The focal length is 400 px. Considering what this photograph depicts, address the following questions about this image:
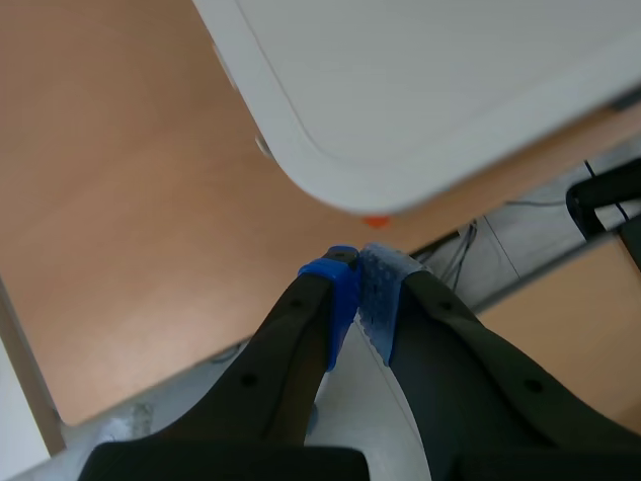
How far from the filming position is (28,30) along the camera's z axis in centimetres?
51.0

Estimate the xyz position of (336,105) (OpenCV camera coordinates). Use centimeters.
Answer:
(0.8, -6.9, 20.5)

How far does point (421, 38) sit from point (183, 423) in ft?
0.650

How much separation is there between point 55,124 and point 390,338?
1.838 feet

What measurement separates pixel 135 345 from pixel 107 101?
0.300 m

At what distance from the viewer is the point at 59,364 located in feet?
1.706

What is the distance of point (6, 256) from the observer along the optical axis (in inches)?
21.02

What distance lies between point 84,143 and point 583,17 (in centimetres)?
52.0

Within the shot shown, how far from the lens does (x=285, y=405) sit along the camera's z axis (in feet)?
0.227

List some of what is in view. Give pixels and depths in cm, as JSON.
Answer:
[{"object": "table", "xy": [452, 78], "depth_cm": 19.2}]

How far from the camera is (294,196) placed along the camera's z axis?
435 millimetres

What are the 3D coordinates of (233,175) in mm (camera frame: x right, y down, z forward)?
(-97, -72, 446)

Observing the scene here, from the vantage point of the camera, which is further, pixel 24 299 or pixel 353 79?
pixel 24 299

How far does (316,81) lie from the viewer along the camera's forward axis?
0.207m

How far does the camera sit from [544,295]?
0.368 metres

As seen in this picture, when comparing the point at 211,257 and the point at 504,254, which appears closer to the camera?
the point at 211,257

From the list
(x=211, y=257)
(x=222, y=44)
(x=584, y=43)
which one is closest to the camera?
(x=584, y=43)

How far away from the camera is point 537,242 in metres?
0.938
